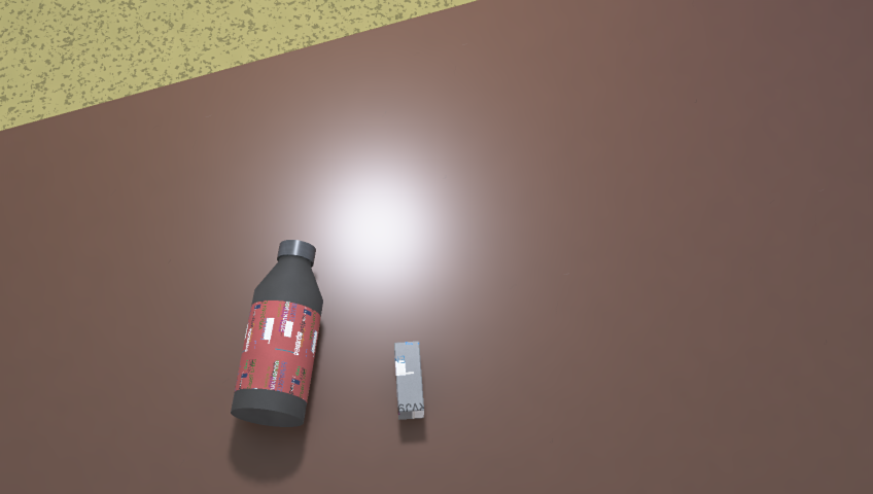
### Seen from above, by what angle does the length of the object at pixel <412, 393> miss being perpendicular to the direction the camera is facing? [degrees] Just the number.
86

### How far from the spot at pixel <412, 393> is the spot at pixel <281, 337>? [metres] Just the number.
0.109

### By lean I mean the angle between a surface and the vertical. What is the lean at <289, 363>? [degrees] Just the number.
60

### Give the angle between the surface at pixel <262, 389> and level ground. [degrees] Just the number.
6

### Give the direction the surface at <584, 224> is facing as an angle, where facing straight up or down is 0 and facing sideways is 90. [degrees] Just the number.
0

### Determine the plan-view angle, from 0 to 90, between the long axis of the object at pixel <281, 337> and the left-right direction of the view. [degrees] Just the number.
84

